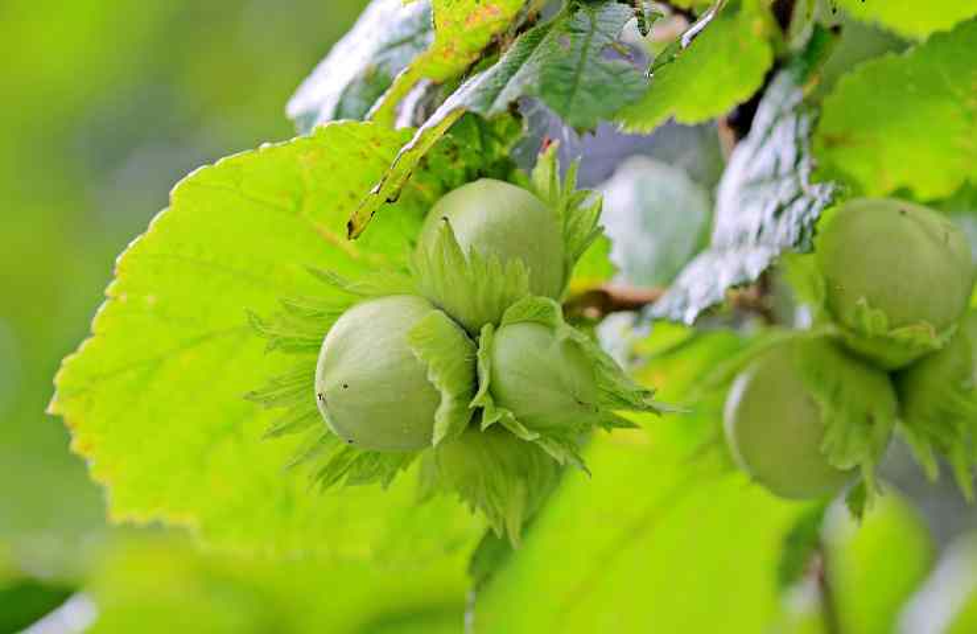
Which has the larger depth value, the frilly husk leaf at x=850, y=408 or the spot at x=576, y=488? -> the spot at x=576, y=488
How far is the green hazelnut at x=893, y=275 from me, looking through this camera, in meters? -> 0.232m
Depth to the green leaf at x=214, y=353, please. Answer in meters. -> 0.244m
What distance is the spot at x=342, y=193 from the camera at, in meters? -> 0.230m
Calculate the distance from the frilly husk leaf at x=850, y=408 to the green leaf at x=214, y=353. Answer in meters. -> 0.076m
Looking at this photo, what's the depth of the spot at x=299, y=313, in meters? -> 0.217m
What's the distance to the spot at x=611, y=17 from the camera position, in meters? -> 0.206m
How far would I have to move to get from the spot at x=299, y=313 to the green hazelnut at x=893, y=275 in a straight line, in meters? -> 0.068m
